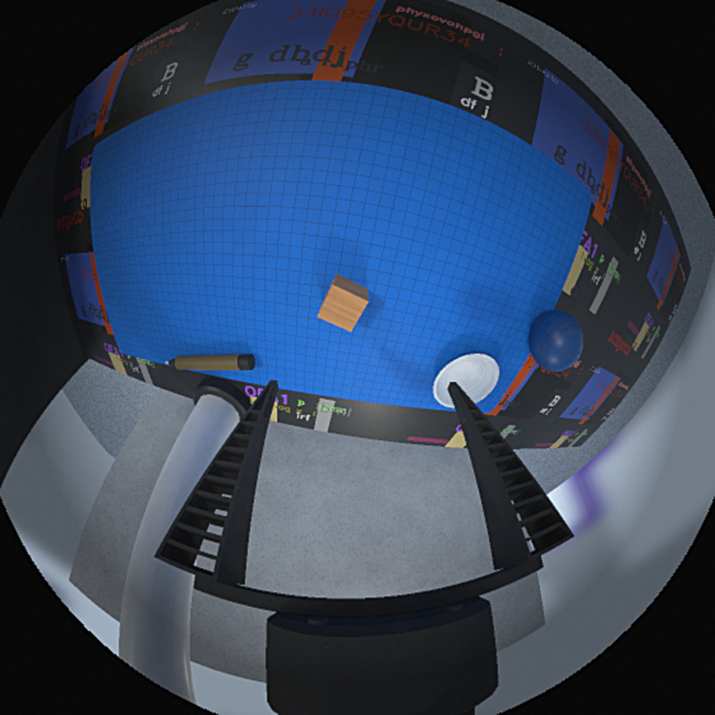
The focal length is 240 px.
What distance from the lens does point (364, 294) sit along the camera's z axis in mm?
192

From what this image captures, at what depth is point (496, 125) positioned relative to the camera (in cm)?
10.8

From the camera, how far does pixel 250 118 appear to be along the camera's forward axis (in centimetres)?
11.1

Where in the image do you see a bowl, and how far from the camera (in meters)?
[469,377], 0.262 meters

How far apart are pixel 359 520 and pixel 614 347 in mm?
649

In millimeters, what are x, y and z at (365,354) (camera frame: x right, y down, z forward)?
(9, -3, 250)

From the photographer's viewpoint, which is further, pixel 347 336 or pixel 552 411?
pixel 552 411

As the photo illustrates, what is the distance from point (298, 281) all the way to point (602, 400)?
0.604 meters

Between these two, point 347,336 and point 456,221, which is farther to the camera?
point 347,336

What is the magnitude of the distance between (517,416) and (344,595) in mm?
501

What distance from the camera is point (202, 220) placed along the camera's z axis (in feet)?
0.536

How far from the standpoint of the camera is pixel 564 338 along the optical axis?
0.542ft

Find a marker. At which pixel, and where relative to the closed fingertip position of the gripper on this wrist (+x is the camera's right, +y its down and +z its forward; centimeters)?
(213, 361), offset (-16.9, -0.9, 12.0)

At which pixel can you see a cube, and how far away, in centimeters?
[344, 303], 18.4 centimeters

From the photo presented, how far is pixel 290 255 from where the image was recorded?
19.0 cm

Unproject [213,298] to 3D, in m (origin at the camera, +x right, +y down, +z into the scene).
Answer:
(-0.149, -0.062, 0.211)

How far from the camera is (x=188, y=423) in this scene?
228mm

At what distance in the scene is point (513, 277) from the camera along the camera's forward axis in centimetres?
19.2

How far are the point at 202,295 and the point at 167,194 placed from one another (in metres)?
0.118

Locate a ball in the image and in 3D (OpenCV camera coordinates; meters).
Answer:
[556, 340], at (0.189, -0.016, 0.171)

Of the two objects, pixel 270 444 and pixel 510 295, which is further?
pixel 270 444
